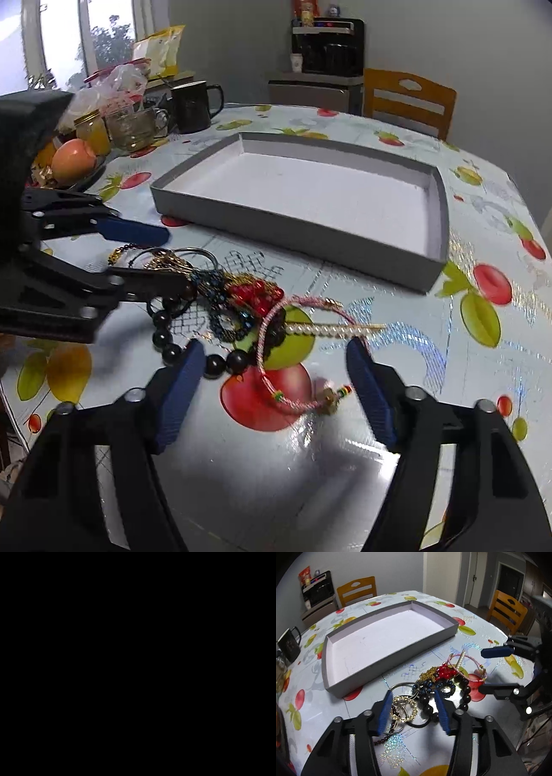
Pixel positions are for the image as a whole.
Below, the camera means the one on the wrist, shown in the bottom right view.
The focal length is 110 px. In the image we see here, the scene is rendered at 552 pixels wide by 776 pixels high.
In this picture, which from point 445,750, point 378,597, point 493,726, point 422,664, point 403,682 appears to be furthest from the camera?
point 378,597

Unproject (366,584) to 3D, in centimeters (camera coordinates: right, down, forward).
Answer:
(-49.6, -83.6, 80.0)

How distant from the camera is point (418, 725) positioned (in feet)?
0.403

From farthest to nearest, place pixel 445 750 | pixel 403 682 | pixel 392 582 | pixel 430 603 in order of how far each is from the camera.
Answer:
pixel 392 582
pixel 430 603
pixel 403 682
pixel 445 750

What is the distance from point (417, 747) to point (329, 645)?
0.295 m

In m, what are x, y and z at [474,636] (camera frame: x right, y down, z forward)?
(0.163, -0.074, 0.248)

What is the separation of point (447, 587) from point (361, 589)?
172.4 centimetres

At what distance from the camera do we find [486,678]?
16.6 centimetres

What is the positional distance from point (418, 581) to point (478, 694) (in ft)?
5.693

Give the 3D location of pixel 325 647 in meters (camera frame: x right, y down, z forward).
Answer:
(-0.211, -0.041, 0.187)

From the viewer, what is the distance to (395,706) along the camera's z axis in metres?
0.139

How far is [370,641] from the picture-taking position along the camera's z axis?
230 millimetres

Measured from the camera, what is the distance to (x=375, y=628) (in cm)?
26.6

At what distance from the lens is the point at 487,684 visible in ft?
0.331

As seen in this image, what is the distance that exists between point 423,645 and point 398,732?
14.8cm

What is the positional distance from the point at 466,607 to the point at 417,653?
3093mm

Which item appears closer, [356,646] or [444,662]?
[444,662]

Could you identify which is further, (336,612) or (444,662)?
(336,612)

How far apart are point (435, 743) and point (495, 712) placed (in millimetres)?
110

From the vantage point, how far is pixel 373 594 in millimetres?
919

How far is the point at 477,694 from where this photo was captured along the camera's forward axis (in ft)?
0.482

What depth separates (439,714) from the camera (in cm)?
9.0

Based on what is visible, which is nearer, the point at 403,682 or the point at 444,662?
the point at 403,682
